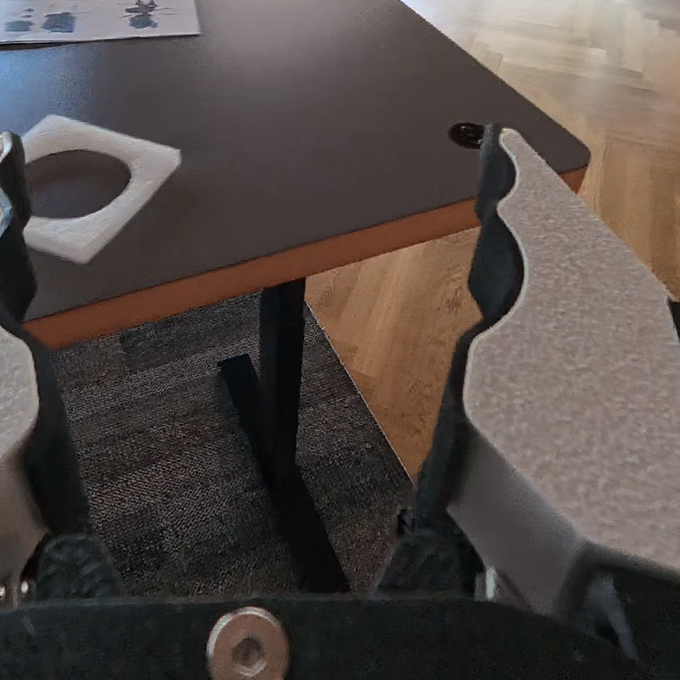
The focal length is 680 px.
[request] From where the camera sits, does the foam square at (95, 198) lie nearer than the spot at (589, 620)? (yes/no)
[reply] No.
[request] From where the camera sits, does the spot at (135, 45) lie nearer than the spot at (357, 425)? (yes/no)
[reply] Yes.
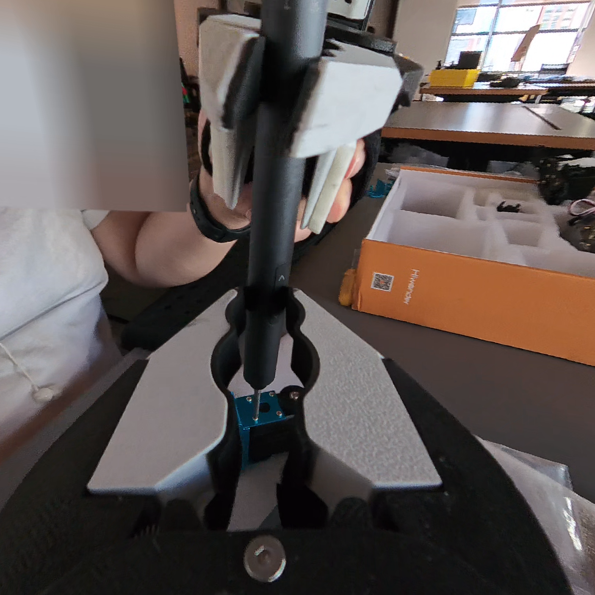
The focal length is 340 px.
[request] From where the camera sits, does the small blue metal block at (247, 412) lie nearer than the dark table at (480, 407)? (yes/no)
[reply] Yes.
[request] From where the camera sits, does the spot at (328, 232) lie nearer than the orange box at (524, 301)? (yes/no)
[reply] No.
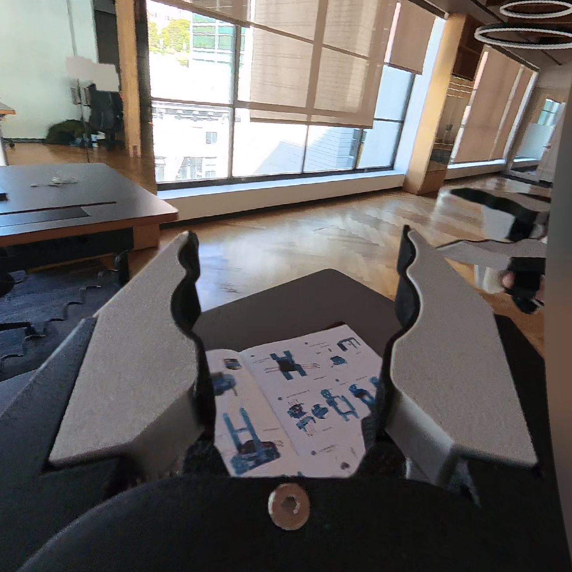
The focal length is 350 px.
[request] From where the camera sits, does the white-and-blue paper booklet at (303, 386) lie nearer than the dark table at (317, 299)? (yes/no)
[reply] Yes.
[request] From where the camera sits, does the spot at (147, 372) lie nearer than the spot at (234, 273)? (yes/no)
[reply] Yes.
